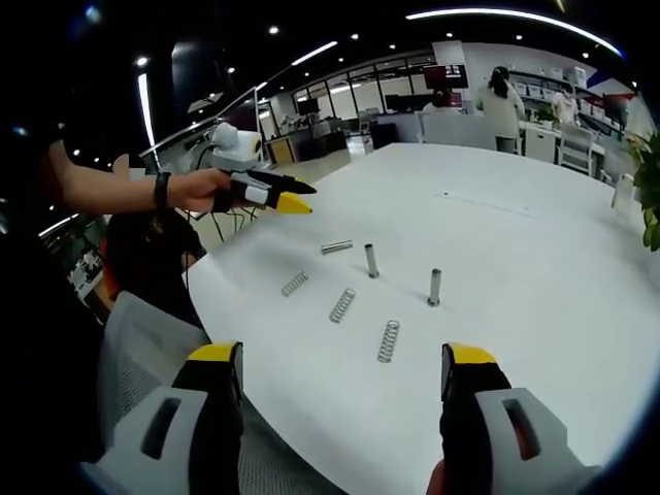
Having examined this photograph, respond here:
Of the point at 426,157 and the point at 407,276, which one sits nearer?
the point at 407,276

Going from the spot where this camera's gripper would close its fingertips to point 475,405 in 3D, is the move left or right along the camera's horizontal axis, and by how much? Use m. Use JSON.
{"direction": "right", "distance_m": 0.044}

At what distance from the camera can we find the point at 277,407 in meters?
0.200

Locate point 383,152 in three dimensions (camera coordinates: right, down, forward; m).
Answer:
(0.219, -0.493, 0.982)

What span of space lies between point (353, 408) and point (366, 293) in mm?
168

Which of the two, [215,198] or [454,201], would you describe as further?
[454,201]

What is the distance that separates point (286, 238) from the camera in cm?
50.5

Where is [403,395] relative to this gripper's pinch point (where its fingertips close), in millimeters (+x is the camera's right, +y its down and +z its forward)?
(64, 89, 61)

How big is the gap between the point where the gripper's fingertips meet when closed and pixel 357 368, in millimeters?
125

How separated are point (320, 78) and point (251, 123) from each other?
6021mm

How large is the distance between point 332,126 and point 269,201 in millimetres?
5447

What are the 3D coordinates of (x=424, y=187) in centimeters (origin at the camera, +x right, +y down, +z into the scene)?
(24.1, -18.2, 56.2)

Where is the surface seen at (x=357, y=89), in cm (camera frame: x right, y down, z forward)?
(50.3, -438.2, 466.7)

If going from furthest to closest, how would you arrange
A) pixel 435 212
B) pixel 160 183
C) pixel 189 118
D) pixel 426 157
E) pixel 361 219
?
pixel 189 118, pixel 426 157, pixel 361 219, pixel 435 212, pixel 160 183

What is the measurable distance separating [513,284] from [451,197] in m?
0.302

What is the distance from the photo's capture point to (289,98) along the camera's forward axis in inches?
195.25

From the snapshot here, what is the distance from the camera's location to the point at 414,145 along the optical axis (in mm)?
995

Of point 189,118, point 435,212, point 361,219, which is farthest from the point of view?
point 189,118

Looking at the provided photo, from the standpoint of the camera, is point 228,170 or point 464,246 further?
point 464,246

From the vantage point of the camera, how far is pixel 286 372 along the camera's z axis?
0.239 m

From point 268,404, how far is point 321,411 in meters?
0.067

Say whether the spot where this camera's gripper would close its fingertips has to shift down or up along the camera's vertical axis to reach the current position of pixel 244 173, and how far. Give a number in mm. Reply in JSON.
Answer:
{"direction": "up", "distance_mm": 181}

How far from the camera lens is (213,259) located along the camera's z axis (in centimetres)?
52.5

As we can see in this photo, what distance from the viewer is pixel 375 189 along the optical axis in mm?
617

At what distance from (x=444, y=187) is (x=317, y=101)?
5.154 meters

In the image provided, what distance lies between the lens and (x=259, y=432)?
0.747 feet

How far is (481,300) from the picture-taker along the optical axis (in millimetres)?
248
